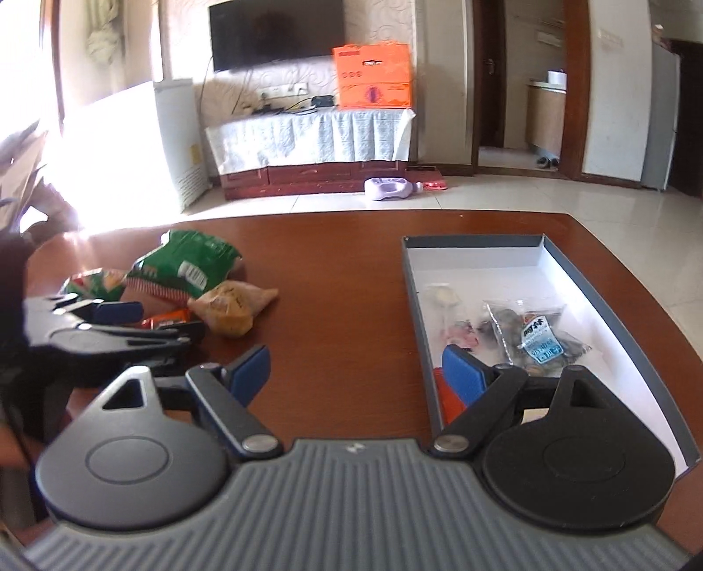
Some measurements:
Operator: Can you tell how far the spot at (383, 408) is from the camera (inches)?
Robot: 8.5 inches
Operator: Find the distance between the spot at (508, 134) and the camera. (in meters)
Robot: 3.325 meters
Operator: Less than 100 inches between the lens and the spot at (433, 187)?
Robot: yes
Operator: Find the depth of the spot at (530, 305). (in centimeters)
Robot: 25.8 centimeters
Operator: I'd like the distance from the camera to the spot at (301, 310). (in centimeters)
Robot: 31.3 centimeters
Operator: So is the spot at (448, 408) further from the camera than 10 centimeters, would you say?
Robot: yes
